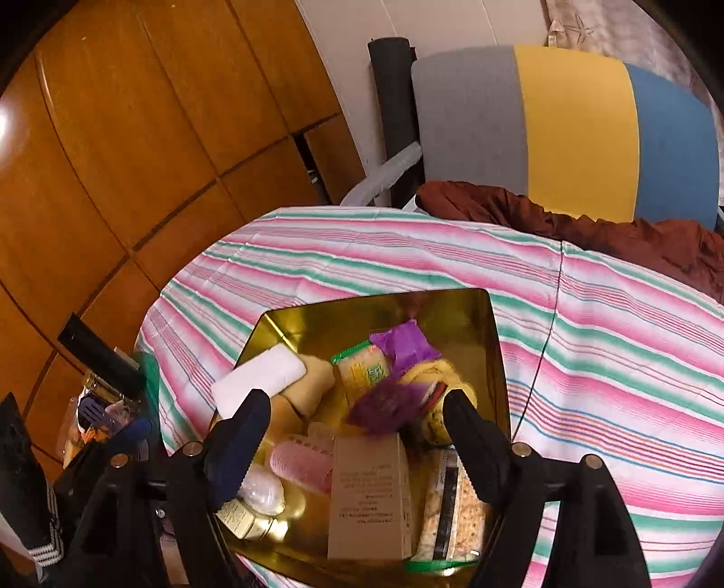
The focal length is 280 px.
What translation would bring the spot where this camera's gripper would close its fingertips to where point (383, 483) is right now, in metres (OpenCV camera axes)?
(0.017, 0.077, 0.034)

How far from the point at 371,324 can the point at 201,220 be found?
0.771 m

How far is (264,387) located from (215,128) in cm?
92.1

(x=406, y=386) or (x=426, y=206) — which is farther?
(x=426, y=206)

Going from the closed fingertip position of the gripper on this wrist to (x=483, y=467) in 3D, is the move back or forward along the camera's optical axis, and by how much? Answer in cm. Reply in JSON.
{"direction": "back", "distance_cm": 5.8}

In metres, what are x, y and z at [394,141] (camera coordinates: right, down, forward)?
(0.155, -0.696, 0.948)

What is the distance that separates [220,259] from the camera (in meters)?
0.665

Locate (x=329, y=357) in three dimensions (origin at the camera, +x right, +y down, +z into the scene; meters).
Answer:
(-0.031, 0.049, 0.328)

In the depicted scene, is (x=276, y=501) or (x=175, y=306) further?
(x=175, y=306)

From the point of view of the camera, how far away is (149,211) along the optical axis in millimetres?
622

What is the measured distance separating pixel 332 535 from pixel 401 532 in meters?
0.046

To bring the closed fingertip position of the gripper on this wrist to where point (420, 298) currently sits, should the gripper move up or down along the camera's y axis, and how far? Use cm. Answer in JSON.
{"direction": "up", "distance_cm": 5.5}

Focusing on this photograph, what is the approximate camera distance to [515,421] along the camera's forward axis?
0.202m

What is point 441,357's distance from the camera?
0.277 m

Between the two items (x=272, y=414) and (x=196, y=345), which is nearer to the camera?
(x=272, y=414)

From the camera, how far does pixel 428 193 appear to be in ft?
1.612

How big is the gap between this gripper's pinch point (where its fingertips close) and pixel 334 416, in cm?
16.1

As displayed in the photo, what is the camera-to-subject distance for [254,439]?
0.093 meters

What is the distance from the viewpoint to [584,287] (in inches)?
10.36

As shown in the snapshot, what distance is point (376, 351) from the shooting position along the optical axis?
287 mm

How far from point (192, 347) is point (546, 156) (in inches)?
40.00

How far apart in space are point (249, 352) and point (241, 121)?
913 mm

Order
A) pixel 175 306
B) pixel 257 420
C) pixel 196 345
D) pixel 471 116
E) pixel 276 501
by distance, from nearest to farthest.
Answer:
pixel 257 420
pixel 276 501
pixel 196 345
pixel 175 306
pixel 471 116

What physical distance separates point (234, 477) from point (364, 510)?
11.8 cm

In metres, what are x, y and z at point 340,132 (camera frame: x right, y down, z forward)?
(-0.076, -0.896, 1.147)

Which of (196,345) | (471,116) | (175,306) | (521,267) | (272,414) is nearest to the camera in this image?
(272,414)

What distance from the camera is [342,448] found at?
0.192m
